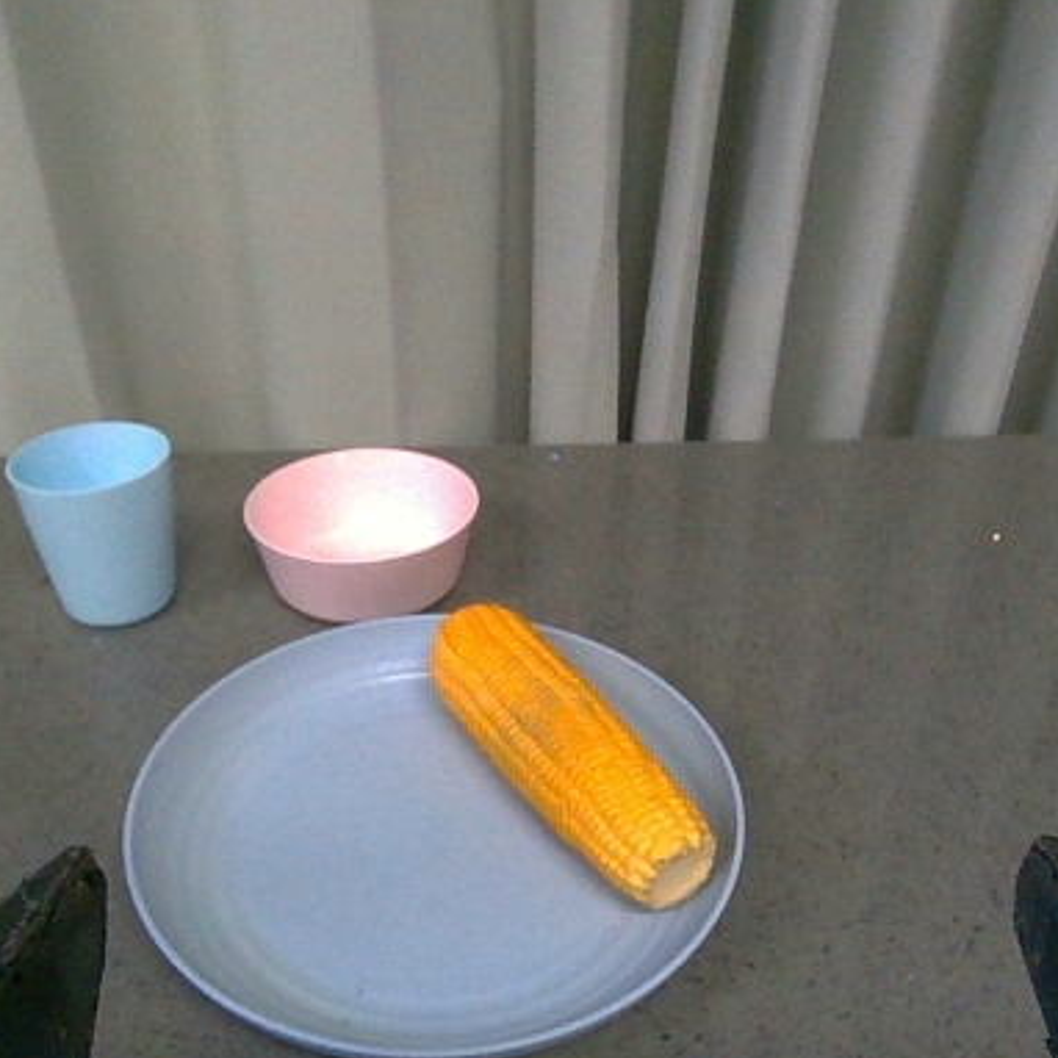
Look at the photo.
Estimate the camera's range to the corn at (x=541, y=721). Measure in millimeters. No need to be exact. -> 420 millimetres
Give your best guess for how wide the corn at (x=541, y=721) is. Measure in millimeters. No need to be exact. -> 47 millimetres
